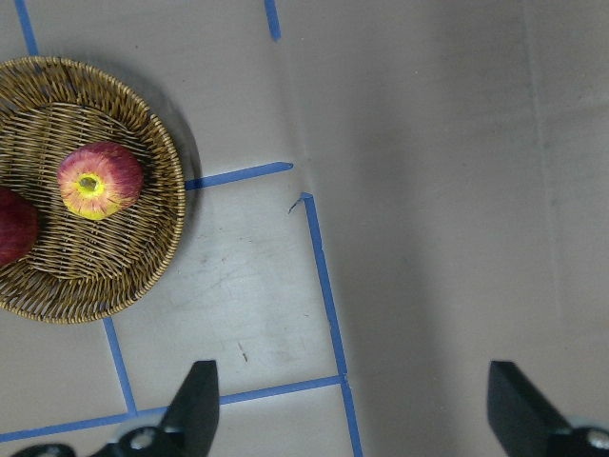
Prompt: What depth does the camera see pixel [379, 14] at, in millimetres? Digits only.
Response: 420

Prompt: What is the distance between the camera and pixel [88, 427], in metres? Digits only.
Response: 0.485

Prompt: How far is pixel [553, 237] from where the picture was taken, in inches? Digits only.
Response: 17.7

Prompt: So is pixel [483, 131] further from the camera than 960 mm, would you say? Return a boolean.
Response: False

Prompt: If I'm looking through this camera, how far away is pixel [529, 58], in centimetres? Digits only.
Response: 42.5

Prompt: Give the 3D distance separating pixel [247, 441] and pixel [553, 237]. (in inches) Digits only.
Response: 15.3

